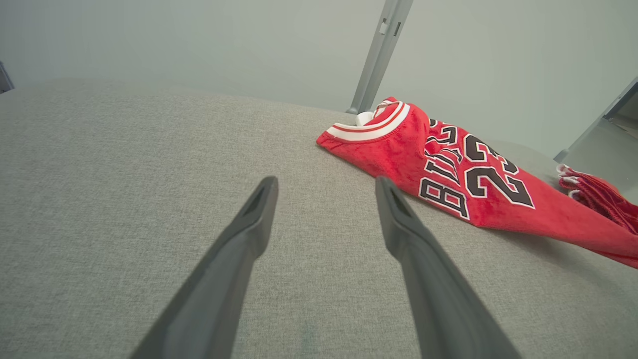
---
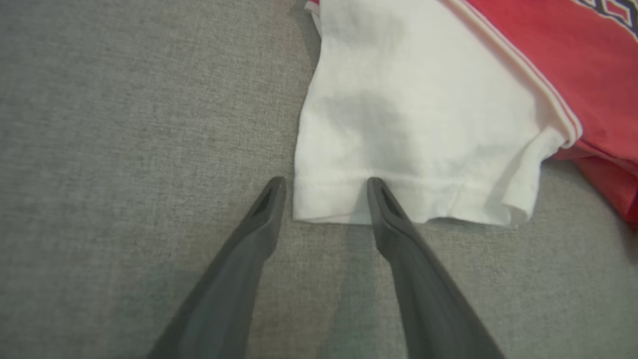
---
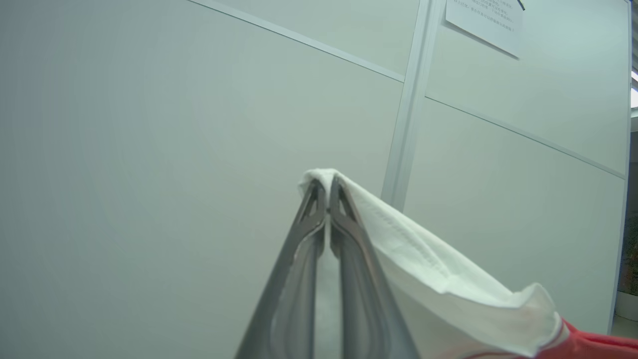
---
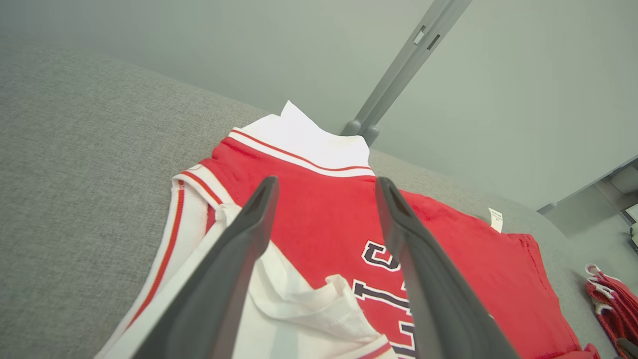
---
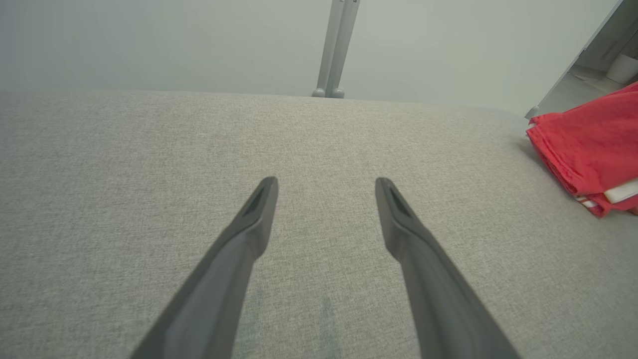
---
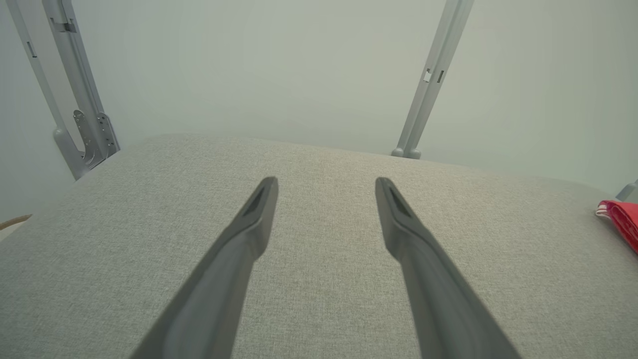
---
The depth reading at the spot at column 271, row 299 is 22.1 centimetres.
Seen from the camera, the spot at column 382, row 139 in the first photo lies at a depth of 29.0 centimetres.
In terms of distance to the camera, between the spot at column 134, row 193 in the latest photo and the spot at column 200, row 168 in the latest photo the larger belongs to the spot at column 200, row 168 in the latest photo.
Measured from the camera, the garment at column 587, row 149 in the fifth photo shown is 33.1 centimetres away.
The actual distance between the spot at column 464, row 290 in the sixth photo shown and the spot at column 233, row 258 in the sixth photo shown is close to 6.5 centimetres.
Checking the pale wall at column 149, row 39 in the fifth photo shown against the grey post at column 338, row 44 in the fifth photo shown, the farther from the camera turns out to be the grey post.
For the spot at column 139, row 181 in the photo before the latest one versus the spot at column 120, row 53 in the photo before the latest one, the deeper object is the spot at column 120, row 53 in the photo before the latest one.
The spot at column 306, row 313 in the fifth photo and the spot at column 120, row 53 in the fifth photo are 63.8 centimetres apart.
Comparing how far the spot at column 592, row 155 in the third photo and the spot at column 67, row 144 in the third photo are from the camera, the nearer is the spot at column 67, row 144 in the third photo.
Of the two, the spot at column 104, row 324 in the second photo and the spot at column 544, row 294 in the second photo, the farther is the spot at column 544, row 294 in the second photo.
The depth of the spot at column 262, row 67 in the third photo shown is 39.4 centimetres.
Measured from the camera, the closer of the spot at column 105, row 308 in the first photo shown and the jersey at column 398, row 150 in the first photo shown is the spot at column 105, row 308 in the first photo shown.
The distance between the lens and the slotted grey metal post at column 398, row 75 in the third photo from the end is 55.5 centimetres.
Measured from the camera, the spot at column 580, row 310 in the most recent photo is 25.0 centimetres away.
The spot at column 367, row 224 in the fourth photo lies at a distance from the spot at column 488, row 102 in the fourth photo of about 59.1 centimetres.
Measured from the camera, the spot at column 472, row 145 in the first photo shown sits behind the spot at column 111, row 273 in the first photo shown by 13.6 centimetres.
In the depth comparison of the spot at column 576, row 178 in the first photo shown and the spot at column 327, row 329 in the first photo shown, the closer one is the spot at column 327, row 329 in the first photo shown.
